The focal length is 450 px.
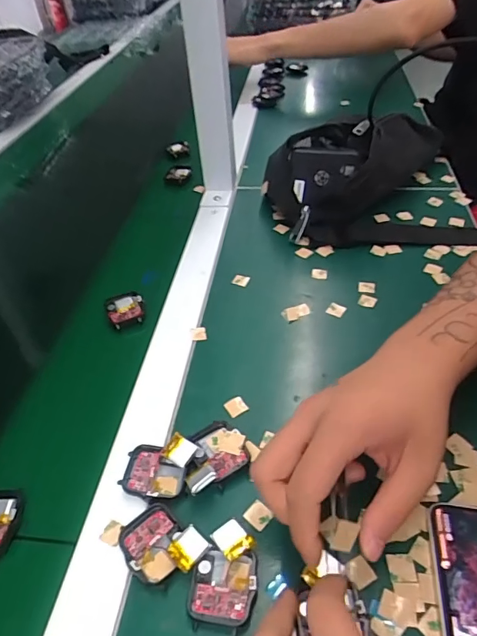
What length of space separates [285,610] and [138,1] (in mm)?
2050

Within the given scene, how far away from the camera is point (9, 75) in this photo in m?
0.875

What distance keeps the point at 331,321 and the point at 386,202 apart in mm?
223

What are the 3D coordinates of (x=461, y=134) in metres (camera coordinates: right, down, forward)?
(0.510, -0.419, 1.023)

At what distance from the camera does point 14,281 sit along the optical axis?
2.898 ft

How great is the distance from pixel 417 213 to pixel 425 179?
0.315ft

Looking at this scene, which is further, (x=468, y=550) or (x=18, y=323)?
(x=18, y=323)

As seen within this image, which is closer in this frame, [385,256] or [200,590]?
[200,590]

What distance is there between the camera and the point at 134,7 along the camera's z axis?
1.697 meters

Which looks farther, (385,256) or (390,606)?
(385,256)

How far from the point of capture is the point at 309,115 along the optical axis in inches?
36.64

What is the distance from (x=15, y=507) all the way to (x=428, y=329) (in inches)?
12.16

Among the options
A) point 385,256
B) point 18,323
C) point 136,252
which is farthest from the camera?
point 18,323

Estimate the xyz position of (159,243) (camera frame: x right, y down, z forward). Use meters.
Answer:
(-0.107, -0.101, 0.608)

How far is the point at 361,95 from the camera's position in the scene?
1023 mm

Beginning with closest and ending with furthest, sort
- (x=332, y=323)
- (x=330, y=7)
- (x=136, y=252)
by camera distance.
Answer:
(x=332, y=323)
(x=136, y=252)
(x=330, y=7)

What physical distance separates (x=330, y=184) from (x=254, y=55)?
1.764ft

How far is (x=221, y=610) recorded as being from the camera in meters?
0.255

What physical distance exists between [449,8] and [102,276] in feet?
2.718

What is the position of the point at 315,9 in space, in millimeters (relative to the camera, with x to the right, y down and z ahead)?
(220, -884, 1287)

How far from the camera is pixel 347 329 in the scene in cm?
42.8

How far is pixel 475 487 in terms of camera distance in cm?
30.7

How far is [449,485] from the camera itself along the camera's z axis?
309mm
